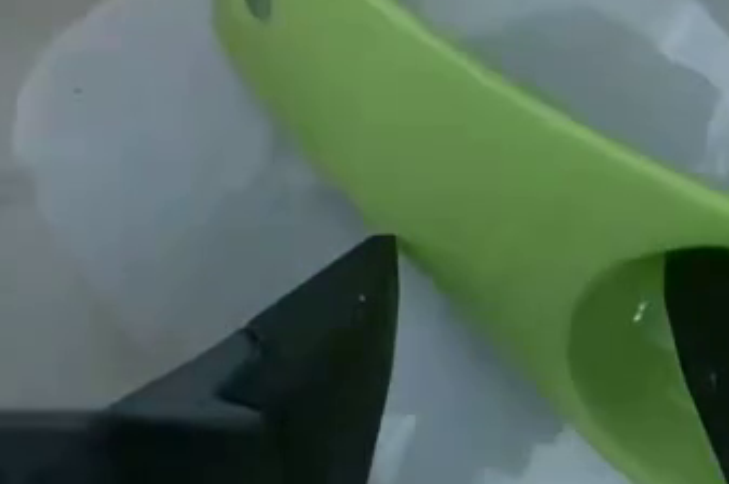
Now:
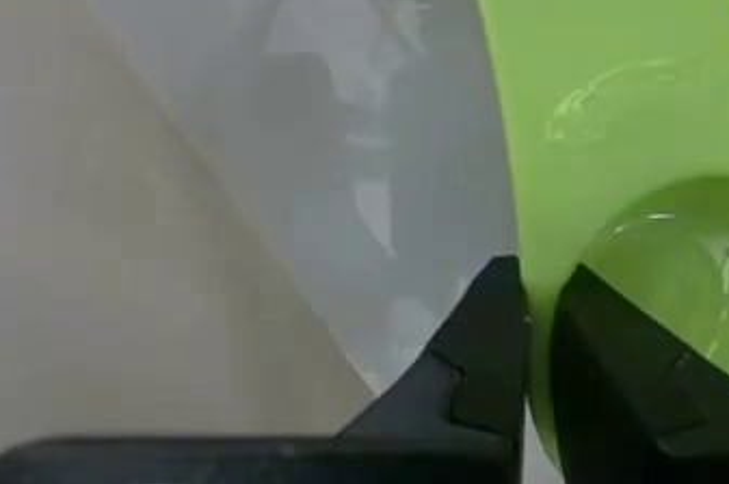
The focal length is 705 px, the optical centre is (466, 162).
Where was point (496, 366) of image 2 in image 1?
on the gripper
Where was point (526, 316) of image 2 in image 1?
on the gripper
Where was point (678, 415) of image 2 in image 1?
on the gripper
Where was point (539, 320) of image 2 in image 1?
on the gripper
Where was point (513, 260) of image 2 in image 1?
on the gripper
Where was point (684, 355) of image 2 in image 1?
on the gripper
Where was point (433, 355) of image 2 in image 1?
on the gripper
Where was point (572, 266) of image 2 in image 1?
on the gripper
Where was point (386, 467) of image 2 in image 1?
on the gripper
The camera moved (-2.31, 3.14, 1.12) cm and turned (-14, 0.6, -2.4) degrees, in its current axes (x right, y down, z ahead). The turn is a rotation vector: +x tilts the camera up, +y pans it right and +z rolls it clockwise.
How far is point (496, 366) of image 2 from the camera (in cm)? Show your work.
Same point in image 1: it moves with the camera, so can't triangulate
Depth ≈ 6.6 cm
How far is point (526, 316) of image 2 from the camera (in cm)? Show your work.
Same point in image 1: it moves with the camera, so can't triangulate
Depth ≈ 7.8 cm
